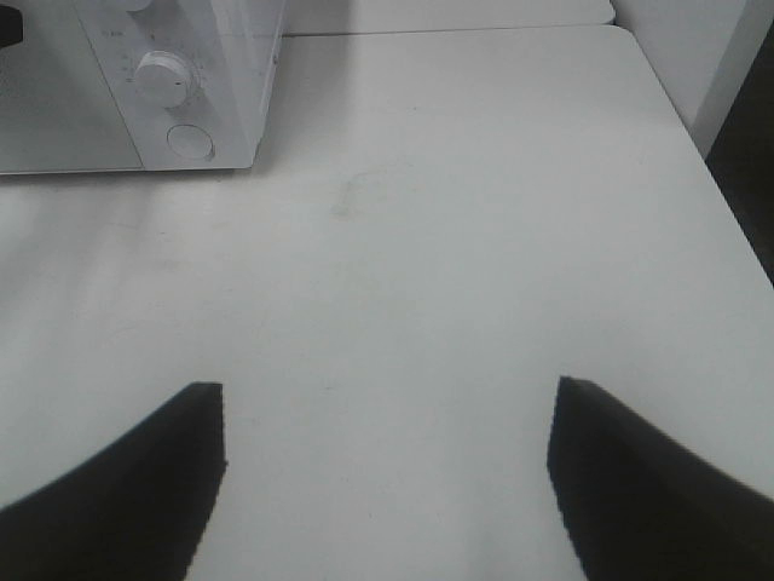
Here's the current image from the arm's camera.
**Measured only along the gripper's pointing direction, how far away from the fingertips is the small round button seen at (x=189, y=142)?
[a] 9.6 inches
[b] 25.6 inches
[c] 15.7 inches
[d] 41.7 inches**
c

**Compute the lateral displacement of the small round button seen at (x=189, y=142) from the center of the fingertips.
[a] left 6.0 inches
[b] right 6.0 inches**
a

